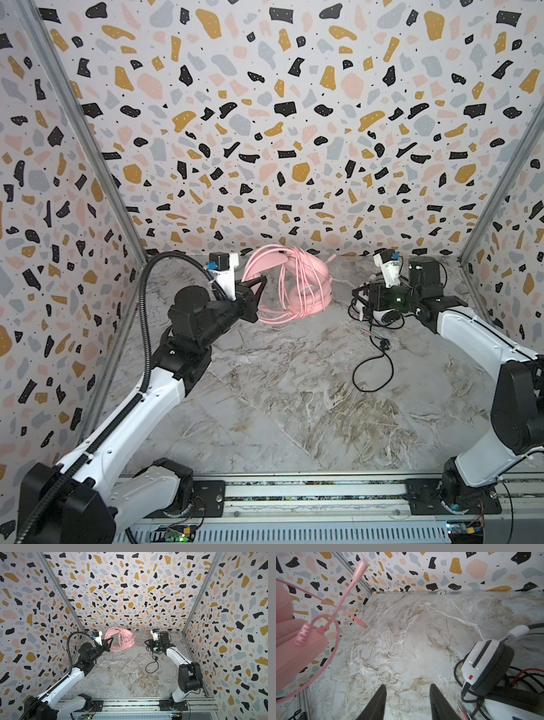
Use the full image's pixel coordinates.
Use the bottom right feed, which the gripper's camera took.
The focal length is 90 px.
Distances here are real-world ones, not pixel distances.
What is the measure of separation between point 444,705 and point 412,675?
0.241 meters

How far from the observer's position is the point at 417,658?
31.4cm

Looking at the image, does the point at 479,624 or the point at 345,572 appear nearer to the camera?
the point at 479,624

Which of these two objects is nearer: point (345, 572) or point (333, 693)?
point (333, 693)

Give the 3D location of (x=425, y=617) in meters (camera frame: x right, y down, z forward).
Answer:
(0.071, -0.066, 0.375)

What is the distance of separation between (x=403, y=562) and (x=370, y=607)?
0.342 metres

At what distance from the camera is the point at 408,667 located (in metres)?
0.315

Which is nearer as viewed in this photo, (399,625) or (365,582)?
(399,625)

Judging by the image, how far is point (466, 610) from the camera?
1.012 feet

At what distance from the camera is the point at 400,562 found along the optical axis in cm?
41.0

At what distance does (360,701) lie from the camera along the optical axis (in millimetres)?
343

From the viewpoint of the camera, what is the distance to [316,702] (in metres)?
0.454

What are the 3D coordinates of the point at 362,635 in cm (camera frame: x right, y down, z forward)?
(-25.1, 0.0, 52.5)

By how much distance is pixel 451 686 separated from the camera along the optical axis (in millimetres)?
238

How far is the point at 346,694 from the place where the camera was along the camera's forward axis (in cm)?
38.7

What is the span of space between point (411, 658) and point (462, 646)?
0.158 metres

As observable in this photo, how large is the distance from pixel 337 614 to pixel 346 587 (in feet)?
0.596
